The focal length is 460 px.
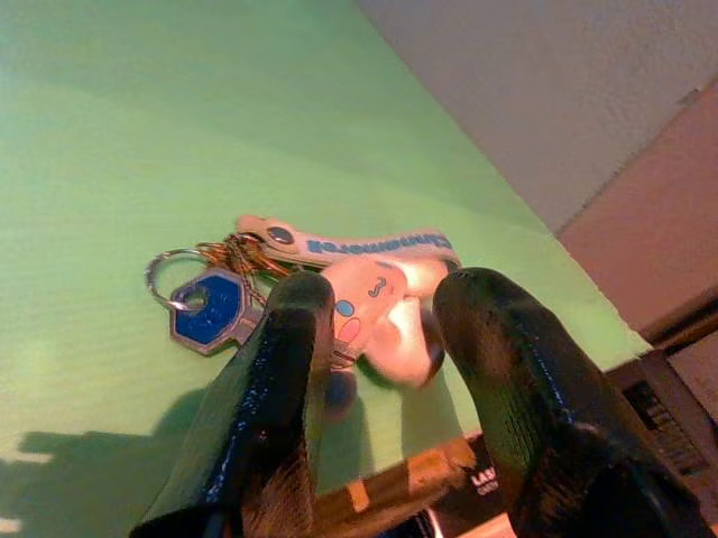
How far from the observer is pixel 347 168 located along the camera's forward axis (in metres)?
0.164

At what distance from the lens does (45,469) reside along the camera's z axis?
0.248ft

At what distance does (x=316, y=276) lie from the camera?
110 millimetres

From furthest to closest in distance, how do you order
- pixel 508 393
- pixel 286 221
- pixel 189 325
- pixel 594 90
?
pixel 594 90
pixel 286 221
pixel 189 325
pixel 508 393

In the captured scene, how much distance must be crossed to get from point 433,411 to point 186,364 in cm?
6.0

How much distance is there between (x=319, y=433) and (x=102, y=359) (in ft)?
0.154

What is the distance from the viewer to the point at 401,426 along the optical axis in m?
0.106

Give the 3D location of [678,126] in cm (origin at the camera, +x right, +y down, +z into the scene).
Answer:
(11.9, -5.1, 16.4)

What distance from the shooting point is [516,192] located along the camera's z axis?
0.208 m

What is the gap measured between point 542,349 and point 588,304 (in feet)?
0.392

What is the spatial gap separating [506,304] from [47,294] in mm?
94

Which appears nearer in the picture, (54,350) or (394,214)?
(54,350)

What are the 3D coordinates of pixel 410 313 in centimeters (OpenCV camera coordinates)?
(1.3, 1.3, 11.5)

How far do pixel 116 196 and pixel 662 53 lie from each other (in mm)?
185

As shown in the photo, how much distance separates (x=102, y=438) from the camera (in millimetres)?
82

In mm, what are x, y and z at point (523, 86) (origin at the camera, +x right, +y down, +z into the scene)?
(76, -82, 205)

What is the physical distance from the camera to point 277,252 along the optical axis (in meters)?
0.114

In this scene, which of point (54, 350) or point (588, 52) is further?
point (588, 52)

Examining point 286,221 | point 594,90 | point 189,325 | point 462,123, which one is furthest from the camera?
point 462,123

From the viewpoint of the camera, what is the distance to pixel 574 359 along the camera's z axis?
6.6 centimetres

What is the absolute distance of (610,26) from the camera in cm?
16.9

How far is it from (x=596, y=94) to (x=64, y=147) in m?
0.187

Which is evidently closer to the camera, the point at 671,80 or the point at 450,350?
the point at 450,350
